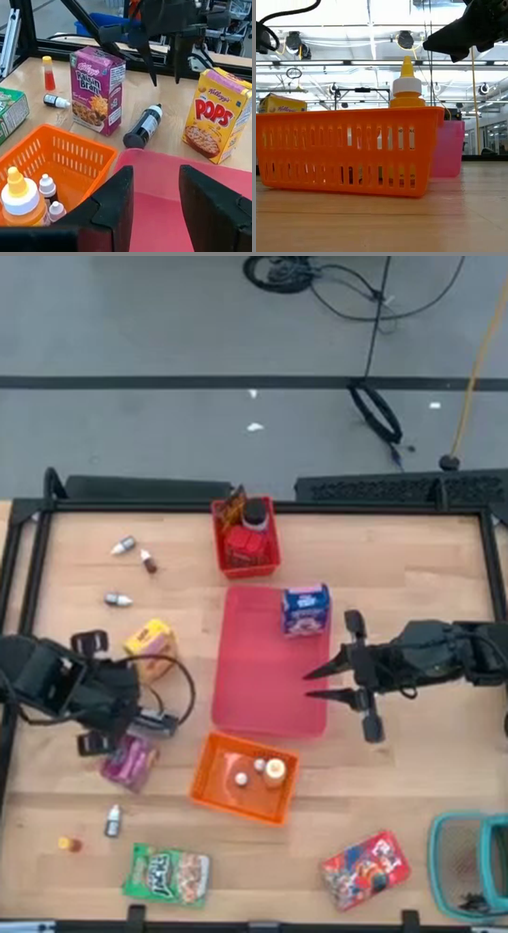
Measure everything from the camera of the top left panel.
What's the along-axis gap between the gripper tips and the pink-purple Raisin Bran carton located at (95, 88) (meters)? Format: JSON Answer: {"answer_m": 0.27}
